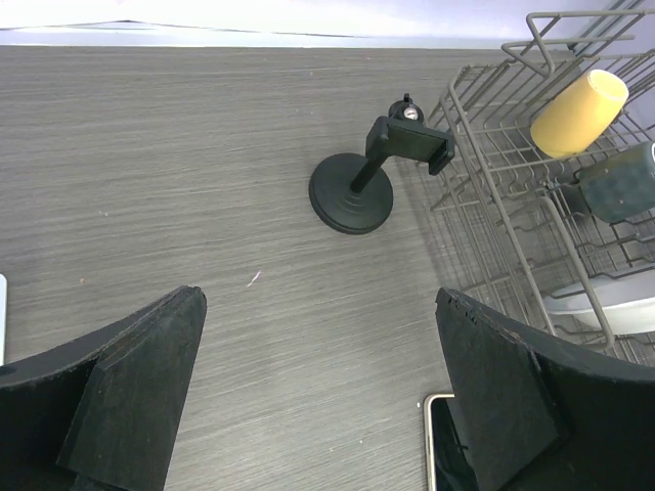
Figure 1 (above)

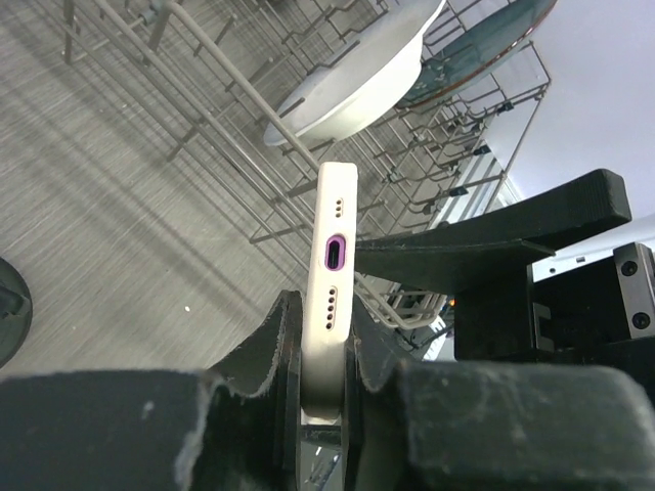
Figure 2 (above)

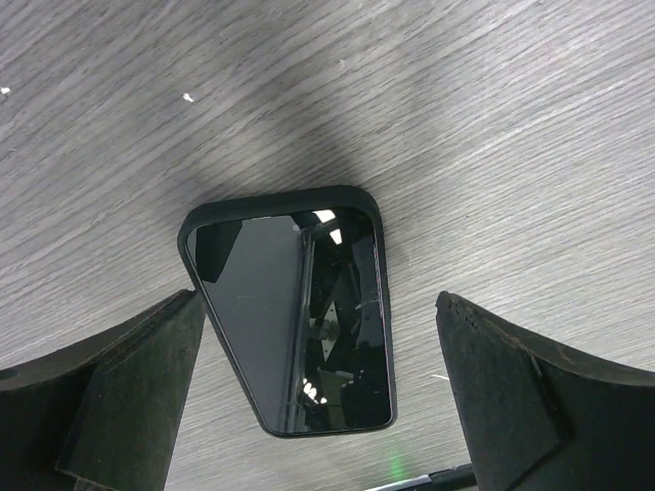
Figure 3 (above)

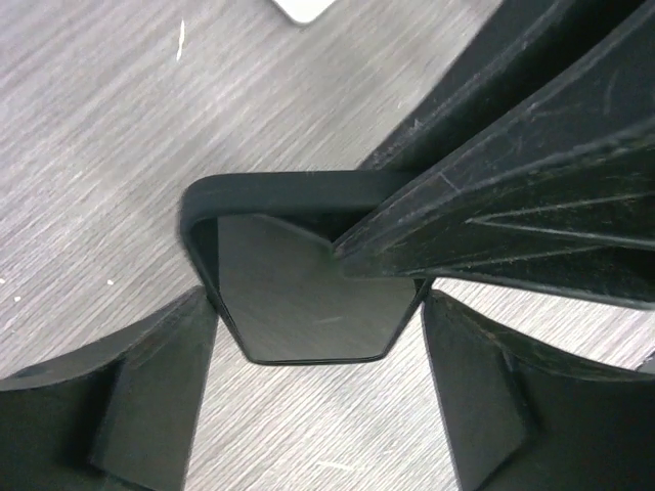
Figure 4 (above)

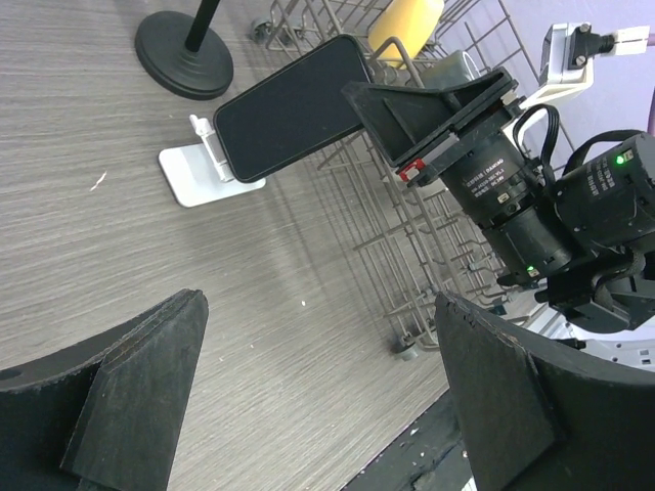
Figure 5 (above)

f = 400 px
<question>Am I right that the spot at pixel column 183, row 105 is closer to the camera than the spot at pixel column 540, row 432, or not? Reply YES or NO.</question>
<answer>NO</answer>
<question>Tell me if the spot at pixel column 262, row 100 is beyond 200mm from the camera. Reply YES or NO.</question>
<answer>YES</answer>
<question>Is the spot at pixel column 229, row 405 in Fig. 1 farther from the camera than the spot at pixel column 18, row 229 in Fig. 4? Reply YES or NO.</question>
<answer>YES</answer>
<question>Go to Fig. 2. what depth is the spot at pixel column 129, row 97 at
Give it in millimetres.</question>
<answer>388</answer>
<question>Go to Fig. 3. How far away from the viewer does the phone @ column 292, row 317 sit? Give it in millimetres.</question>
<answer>170</answer>
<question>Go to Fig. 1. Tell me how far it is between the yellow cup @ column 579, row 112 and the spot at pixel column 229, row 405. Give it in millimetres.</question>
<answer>559</answer>
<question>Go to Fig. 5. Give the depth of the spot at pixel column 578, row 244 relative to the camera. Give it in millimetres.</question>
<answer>272</answer>
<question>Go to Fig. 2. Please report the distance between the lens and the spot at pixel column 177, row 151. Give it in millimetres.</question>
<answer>400</answer>
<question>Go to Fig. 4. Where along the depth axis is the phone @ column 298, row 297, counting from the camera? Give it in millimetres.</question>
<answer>134</answer>
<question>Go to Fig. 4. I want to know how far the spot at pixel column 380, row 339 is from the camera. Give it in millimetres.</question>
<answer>171</answer>
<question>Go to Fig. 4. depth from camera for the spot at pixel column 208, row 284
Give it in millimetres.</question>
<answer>125</answer>
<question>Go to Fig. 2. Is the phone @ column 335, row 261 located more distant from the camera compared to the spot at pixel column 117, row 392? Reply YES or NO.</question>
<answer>YES</answer>
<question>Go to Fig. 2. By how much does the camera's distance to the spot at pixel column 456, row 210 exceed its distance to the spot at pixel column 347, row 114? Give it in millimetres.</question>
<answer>326</answer>
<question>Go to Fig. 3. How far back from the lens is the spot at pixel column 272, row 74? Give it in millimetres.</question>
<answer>121</answer>
